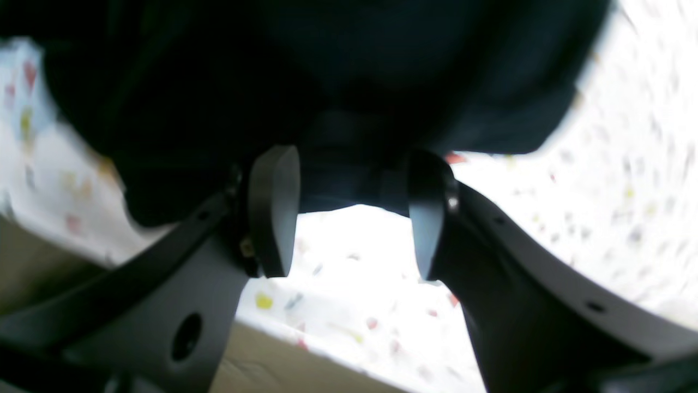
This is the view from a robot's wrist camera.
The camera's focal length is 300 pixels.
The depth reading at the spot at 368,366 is 8.7 inches.
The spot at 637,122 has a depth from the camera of 8.4 inches.
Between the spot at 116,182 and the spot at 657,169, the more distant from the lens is the spot at 657,169.
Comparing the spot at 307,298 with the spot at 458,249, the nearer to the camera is the spot at 458,249.
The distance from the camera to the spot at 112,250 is 7.6 inches.
